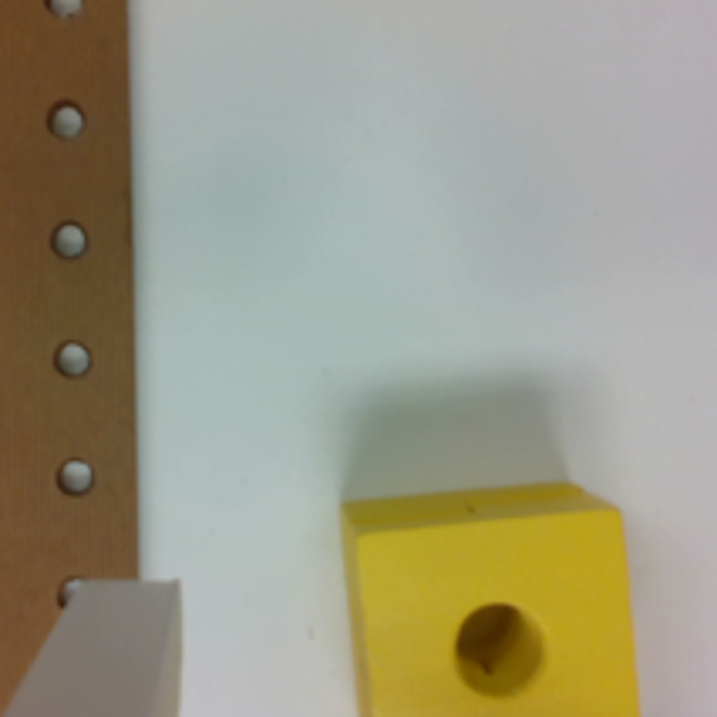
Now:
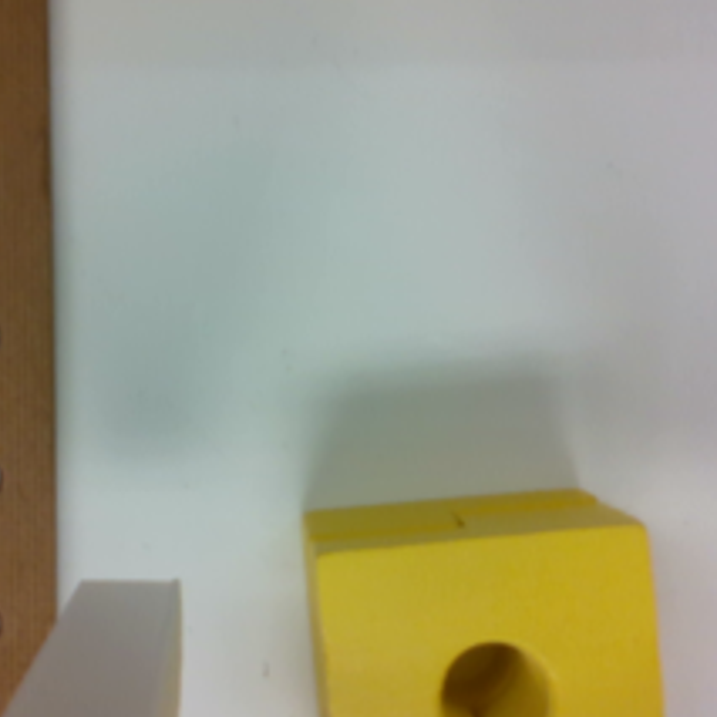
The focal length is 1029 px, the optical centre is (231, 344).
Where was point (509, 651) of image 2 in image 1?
[511, 611]
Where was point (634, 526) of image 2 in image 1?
[612, 511]
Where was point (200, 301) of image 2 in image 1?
[254, 329]
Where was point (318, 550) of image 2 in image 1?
[356, 531]
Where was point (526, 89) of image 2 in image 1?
[521, 154]
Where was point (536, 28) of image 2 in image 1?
[529, 104]
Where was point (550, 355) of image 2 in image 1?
[543, 372]
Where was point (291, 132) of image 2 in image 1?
[328, 191]
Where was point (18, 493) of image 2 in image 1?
[108, 488]
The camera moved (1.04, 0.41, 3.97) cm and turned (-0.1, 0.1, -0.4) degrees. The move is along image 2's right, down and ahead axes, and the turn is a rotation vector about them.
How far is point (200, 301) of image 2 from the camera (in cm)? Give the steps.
Match in image 1: (254, 329)
Lens distortion: small
With the camera's turn undone = (254, 329) rotated by (0.1, -0.1, 0.4) degrees = (252, 327)
Parallax in x = 252 − 200 = 52 px
Pixels from centre = 252 − 231 = 21 px
Depth = (focal length × move right − pixels from centre × move ahead) / parallax = (1029 × 1.04 − 21 × 3.97) / 52 = (1070.16 − 83.37) / 52 = 986.79 / 52 = 19.0 cm
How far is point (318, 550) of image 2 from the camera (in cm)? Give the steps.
Match in image 1: (356, 531)
Lens distortion: small
With the camera's turn undone = (356, 531) rotated by (0.1, -0.1, 0.4) degrees = (353, 530)
Parallax in x = 353 − 318 = 35 px
Pixels from centre = 353 − 231 = 122 px
Depth = (focal length × move right − pixels from centre × move ahead) / parallax = (1029 × 1.04 − 122 × 3.97) / 35 = (1070.16 − 484.34) / 35 = 585.82 / 35 = 16.7 cm
